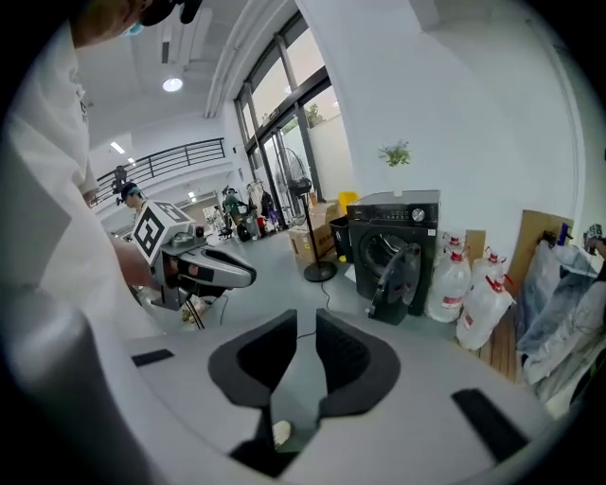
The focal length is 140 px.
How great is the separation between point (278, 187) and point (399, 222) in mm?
3236

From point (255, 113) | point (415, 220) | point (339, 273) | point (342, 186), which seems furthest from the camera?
point (255, 113)

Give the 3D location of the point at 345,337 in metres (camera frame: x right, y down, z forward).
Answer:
(0.024, 0.060, 0.079)

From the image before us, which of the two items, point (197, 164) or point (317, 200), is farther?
point (197, 164)

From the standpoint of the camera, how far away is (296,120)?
2.201 metres

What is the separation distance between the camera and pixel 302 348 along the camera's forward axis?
0.846 meters

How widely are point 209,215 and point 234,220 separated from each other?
103.54 inches

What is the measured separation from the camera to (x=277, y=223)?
12.532 feet

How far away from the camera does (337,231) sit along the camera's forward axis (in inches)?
69.00

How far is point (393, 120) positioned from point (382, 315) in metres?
1.596

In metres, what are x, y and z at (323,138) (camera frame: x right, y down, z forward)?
(0.269, -1.649, 2.002)

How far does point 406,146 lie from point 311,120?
82.01 inches

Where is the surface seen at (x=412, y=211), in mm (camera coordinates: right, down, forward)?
(562, -160, 654)

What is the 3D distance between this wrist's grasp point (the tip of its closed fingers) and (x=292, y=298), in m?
1.464

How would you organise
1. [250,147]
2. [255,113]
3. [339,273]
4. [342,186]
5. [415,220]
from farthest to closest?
[250,147] → [255,113] → [342,186] → [339,273] → [415,220]

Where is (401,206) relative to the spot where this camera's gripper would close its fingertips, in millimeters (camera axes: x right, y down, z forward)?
(523, -243, 585)

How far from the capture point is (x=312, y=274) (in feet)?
5.619

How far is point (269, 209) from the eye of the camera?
3.665 metres

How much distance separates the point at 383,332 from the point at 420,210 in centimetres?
79.7

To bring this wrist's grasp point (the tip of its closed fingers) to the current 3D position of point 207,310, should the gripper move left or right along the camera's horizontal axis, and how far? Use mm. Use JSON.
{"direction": "left", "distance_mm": 1239}

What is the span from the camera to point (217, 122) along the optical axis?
387.9cm

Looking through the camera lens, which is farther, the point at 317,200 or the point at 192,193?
the point at 192,193

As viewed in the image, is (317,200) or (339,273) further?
(317,200)

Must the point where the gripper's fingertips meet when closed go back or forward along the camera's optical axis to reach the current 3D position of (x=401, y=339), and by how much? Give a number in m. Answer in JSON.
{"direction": "back", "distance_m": 0.045}

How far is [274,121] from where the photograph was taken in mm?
2508

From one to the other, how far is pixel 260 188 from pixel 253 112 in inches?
87.83

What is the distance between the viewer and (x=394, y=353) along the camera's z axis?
0.180 feet
